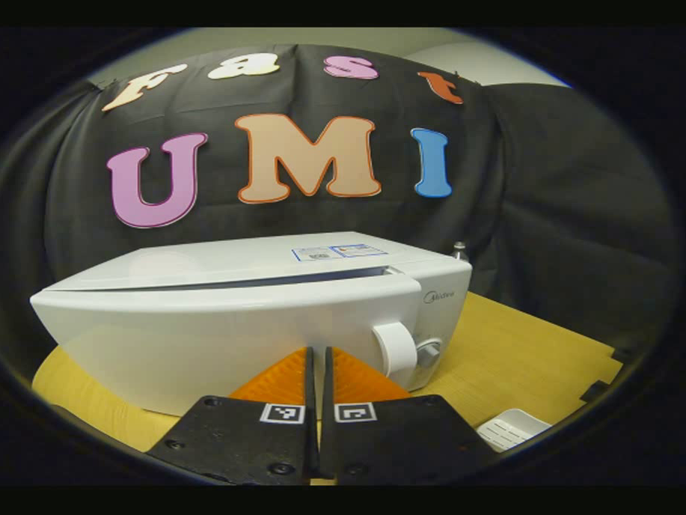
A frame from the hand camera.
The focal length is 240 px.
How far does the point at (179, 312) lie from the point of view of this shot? ~11 centimetres
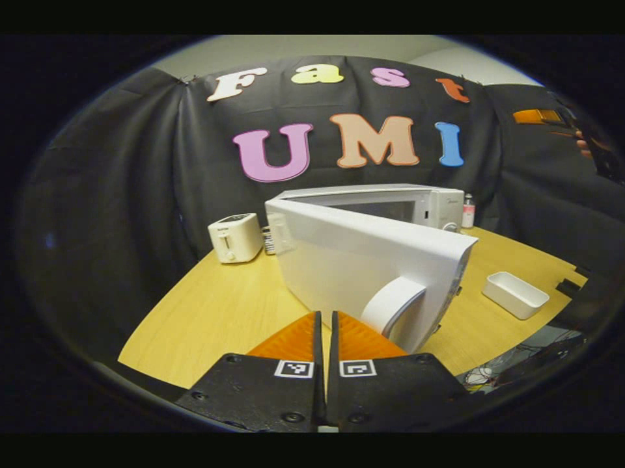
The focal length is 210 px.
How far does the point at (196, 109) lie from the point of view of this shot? ~62 centimetres
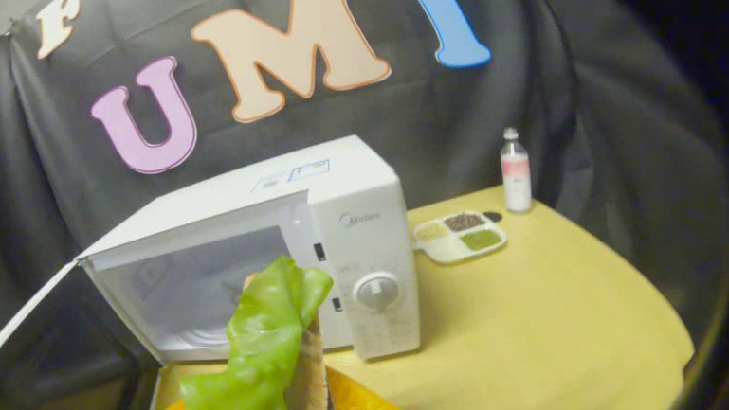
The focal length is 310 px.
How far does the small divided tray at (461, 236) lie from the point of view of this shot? ~61 centimetres
